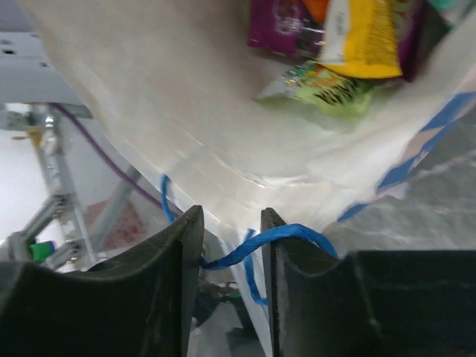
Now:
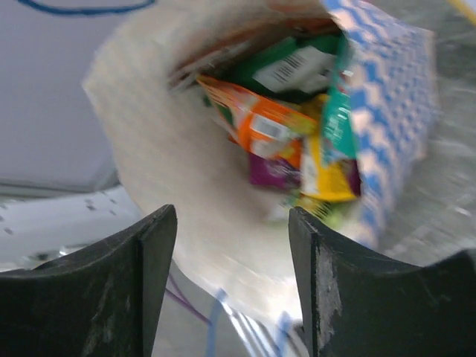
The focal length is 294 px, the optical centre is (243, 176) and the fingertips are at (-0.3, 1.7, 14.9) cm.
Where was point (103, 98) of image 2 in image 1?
out of view
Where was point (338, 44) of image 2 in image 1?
out of view
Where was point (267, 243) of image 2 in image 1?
[253, 128]
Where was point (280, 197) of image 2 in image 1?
[286, 67]
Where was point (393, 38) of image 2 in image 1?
out of view
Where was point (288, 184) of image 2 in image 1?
[301, 51]
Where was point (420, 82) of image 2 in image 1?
out of view
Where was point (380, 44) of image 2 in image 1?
out of view
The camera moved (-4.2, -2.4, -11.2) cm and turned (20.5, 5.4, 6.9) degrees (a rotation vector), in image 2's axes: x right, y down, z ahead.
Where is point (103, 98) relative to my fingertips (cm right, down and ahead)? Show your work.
In image 1: out of view, so can't triangulate
Depth ≈ 28.1 cm
Right of the camera = (x − centre x) × depth ÷ focal length = (103 − 243) × 28.1 ÷ 294 = -13.4 cm
Down from the camera = (y − centre y) × depth ÷ focal length = (98 − 176) × 28.1 ÷ 294 = -7.5 cm
From the fingertips = (right, down, depth) − fingertips = (-13.4, -7.5, 28.1) − (-0.3, 1.7, 14.9) = (-13.1, -9.2, 13.2) cm
Is that point where the fingertips would close? no
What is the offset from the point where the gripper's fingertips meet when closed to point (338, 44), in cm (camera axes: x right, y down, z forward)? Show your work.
In image 1: out of view, so can't triangulate
Depth ≈ 29.9 cm
Right of the camera ≈ 9.8 cm
Down from the camera ≈ -13.5 cm
From the fingertips = (right, down, depth) − fingertips = (9.8, -13.5, 29.9) − (-0.3, 1.7, 14.9) = (10.1, -15.2, 15.0) cm
Is that point where the fingertips would close? no
